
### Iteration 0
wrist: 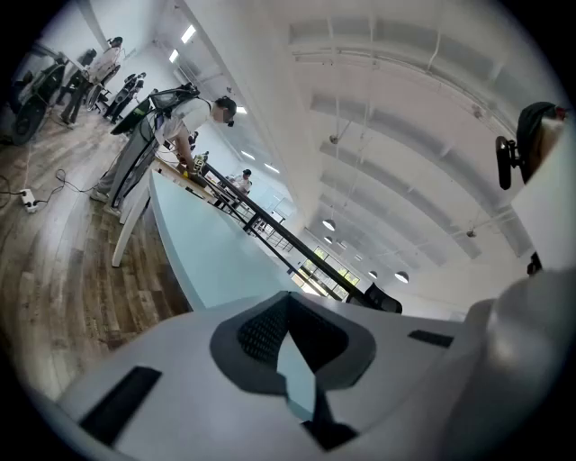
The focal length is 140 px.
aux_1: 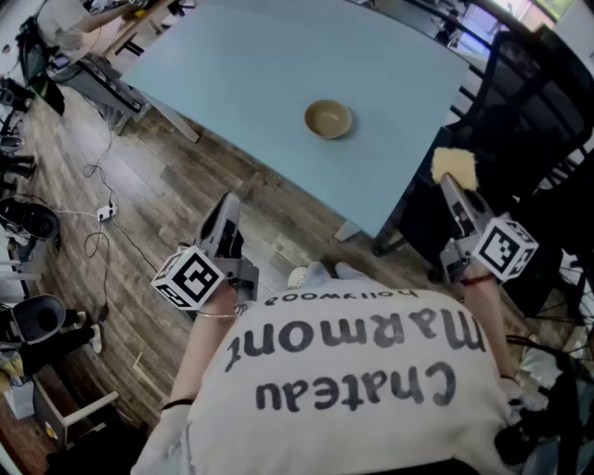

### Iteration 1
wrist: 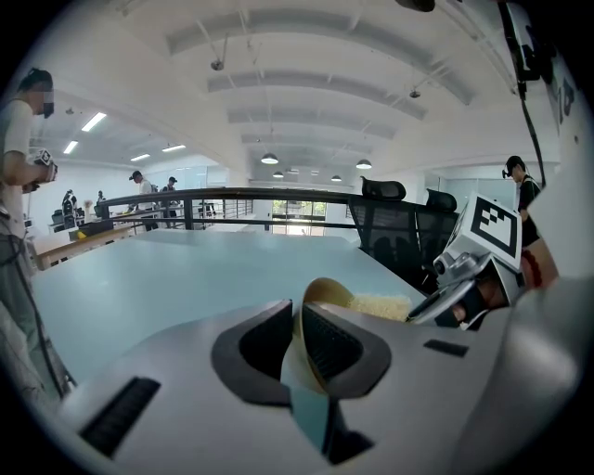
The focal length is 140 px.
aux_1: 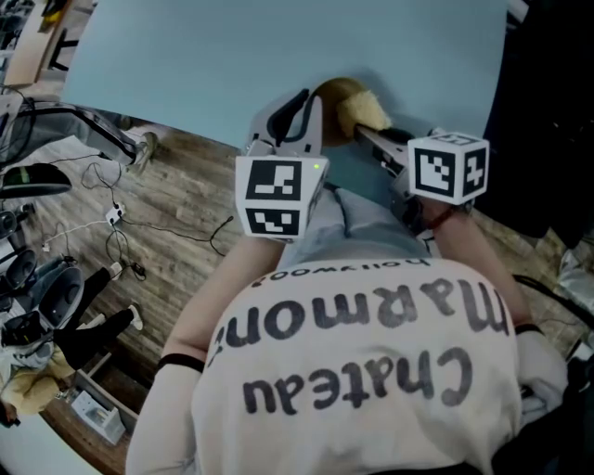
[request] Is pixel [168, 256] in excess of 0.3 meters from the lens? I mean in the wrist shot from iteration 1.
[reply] Yes
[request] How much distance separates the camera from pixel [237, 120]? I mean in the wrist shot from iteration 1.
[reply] 3.42 meters
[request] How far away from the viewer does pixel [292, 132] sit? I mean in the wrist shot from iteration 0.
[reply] 2.88 meters
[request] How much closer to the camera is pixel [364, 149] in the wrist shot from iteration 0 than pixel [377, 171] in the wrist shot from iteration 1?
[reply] 2.44 meters
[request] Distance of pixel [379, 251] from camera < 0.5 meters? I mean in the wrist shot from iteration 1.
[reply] No
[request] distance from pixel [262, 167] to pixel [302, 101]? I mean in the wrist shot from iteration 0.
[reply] 3.78 meters
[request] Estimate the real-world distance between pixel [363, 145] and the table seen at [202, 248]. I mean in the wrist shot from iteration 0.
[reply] 3.66 meters
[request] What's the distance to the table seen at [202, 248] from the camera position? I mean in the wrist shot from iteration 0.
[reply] 0.43 meters
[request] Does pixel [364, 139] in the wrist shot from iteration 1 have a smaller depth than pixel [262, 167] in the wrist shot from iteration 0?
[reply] Yes
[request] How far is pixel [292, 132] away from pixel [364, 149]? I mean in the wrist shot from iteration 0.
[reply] 1.79 meters
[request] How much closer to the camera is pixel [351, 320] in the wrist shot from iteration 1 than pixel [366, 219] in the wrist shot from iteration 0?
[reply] 4.70 meters
